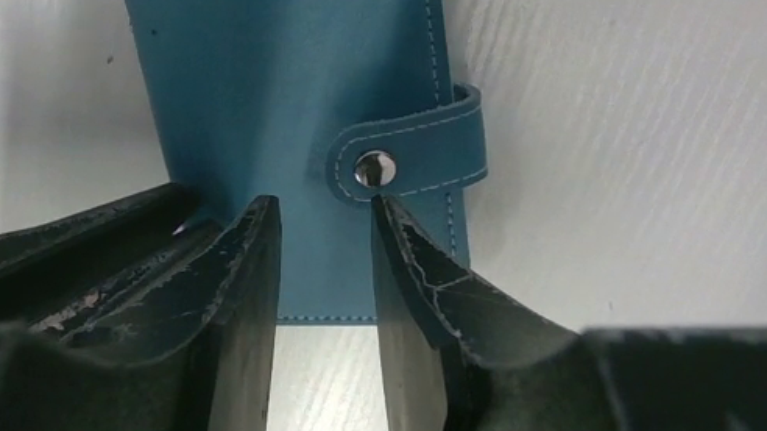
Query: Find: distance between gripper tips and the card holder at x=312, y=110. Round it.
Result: 0.03 meters.
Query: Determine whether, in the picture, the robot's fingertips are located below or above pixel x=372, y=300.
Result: Above.
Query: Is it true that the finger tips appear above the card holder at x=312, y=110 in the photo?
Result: No.
